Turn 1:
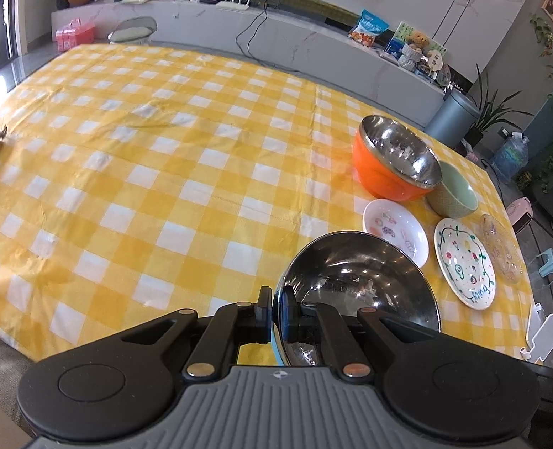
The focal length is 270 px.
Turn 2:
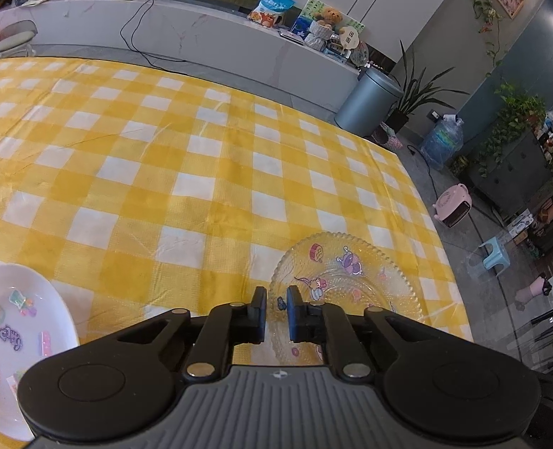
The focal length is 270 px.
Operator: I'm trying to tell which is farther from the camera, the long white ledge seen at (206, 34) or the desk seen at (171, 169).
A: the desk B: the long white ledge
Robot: B
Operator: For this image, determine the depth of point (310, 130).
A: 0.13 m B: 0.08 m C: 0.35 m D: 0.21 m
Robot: C
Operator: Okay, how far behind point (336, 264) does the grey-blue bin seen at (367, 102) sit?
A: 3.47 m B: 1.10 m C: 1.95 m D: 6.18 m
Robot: B
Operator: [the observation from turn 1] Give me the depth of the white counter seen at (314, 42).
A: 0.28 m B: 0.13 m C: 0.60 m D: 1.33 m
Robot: D
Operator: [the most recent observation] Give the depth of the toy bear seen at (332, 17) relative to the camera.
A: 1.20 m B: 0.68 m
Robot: A
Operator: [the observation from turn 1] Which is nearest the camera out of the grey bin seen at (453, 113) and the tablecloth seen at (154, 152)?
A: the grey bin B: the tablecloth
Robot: B
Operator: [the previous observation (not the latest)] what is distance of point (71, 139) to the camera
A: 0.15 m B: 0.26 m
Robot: B
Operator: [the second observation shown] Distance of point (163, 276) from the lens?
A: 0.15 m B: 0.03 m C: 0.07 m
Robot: A
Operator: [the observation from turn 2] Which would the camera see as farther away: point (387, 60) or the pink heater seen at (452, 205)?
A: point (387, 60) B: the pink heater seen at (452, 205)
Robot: A
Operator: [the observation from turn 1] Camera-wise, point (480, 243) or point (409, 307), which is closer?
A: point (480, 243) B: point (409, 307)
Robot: B
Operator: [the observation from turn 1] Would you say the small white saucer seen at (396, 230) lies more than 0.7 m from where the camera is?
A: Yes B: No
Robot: B
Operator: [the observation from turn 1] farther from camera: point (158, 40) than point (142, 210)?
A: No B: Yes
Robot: B
